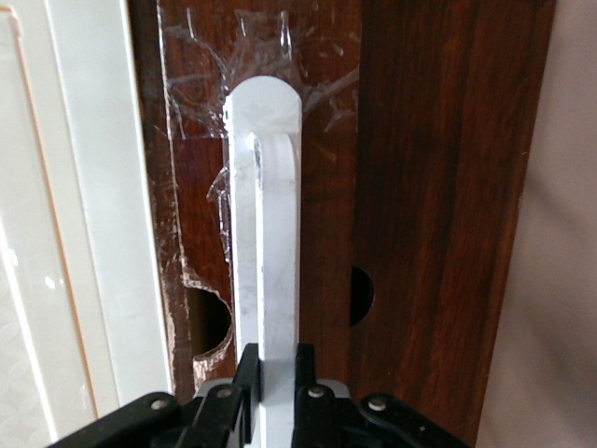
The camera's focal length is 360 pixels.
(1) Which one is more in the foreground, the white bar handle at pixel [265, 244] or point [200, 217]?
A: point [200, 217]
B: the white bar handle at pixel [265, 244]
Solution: B
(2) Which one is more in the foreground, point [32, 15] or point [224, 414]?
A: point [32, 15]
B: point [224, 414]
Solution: B
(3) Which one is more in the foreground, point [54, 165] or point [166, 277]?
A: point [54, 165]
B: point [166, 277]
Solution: A
